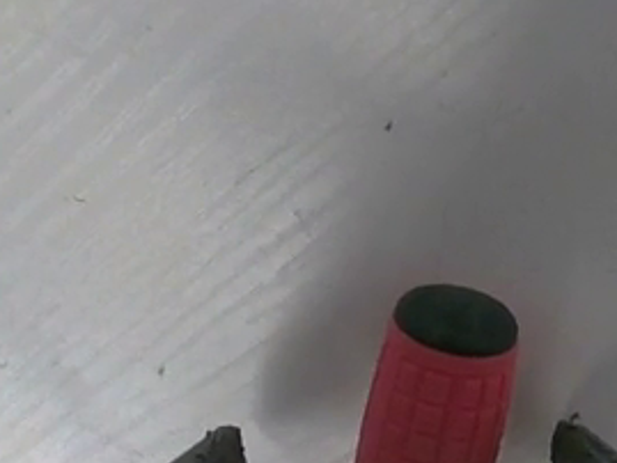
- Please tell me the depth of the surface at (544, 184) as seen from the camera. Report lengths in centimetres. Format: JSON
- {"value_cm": 13.3}
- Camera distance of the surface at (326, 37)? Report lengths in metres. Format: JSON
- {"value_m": 0.136}
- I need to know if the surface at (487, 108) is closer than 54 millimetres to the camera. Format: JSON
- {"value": false}
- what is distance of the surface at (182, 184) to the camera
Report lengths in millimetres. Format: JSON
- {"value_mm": 148}
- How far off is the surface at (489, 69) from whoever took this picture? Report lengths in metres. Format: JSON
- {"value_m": 0.131}
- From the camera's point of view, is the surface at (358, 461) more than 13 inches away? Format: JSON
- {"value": false}
